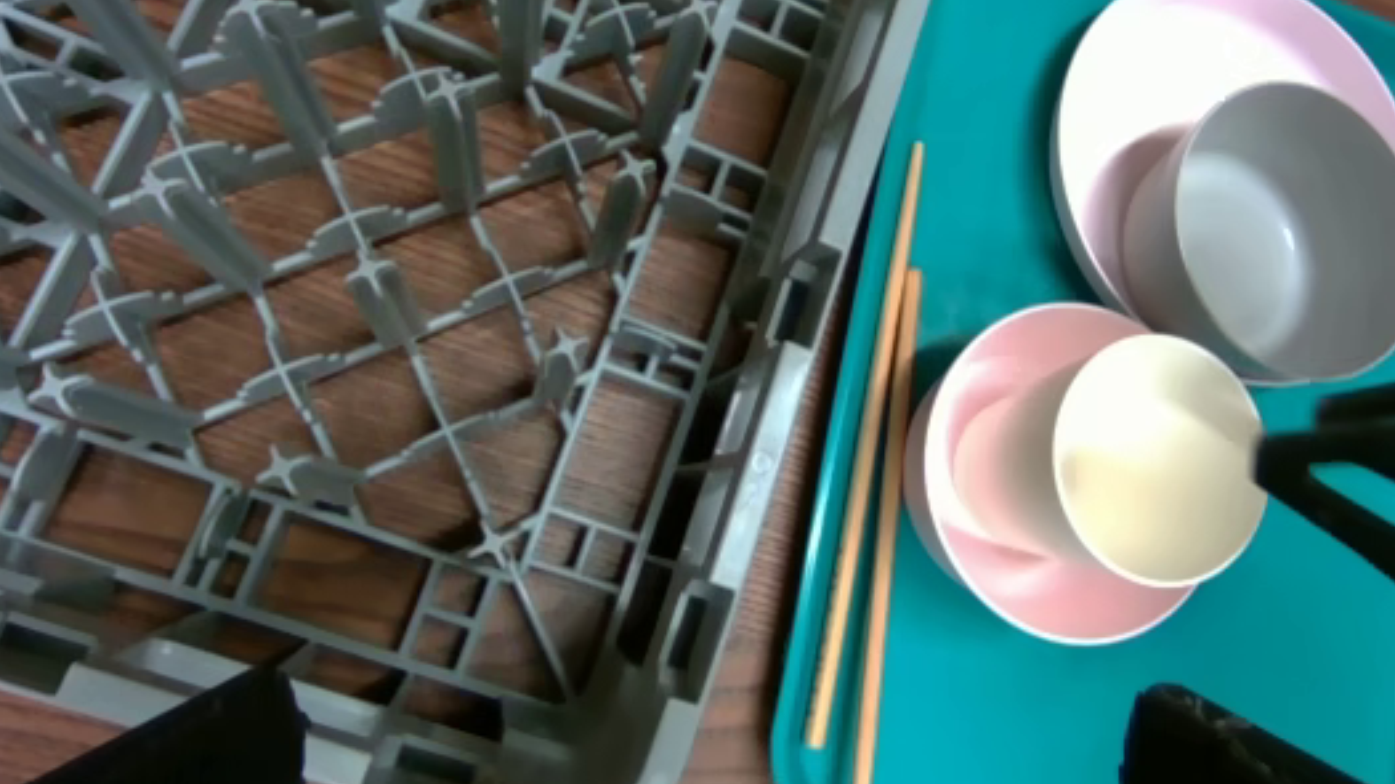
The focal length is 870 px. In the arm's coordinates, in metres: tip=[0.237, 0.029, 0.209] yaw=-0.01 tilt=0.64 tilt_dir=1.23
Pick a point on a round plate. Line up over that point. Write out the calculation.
Round plate: at (1207, 33)
Spot straight below the gripper: (570, 592)
Offset right in the image ≈ 0.275 m
Offset up in the image ≈ 0.245 m
Image right, in the arm's axes = (cos(yaw), sin(yaw)) = (cos(-0.01), sin(-0.01)) = (1.000, -0.010)
Image up, in the arm's axes = (-sin(yaw), cos(yaw)) = (0.010, 1.000)
Move = offset right * image right + offset up * image up = 0.275 * (1.000, -0.010) + 0.245 * (0.010, 1.000) = (0.277, 0.242) m
New position = tip + move = (0.237, 0.029) + (0.277, 0.242) = (0.514, 0.271) m
Length of the move = sqrt(0.277^2 + 0.242^2) = 0.368 m
Lined up before moving (within 0.02 m)? 0.368 >= 0.02, so no
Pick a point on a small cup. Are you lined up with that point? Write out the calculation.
Small cup: at (1101, 463)
Spot straight below the gripper: (570, 592)
Offset right in the image ≈ 0.158 m
Offset up in the image ≈ 0.043 m
Image right, in the arm's axes = (cos(yaw), sin(yaw)) = (cos(-0.01), sin(-0.01)) = (1.000, -0.010)
Image up, in the arm's axes = (-sin(yaw), cos(yaw)) = (0.010, 1.000)
Move = offset right * image right + offset up * image up = 0.158 * (1.000, -0.010) + 0.043 * (0.010, 1.000) = (0.158, 0.041) m
New position = tip + move = (0.237, 0.029) + (0.158, 0.041) = (0.395, 0.070) m
Length of the move = sqrt(0.158^2 + 0.041^2) = 0.163 m
Lined up (within 0.02 m)? 0.163 >= 0.02, so no
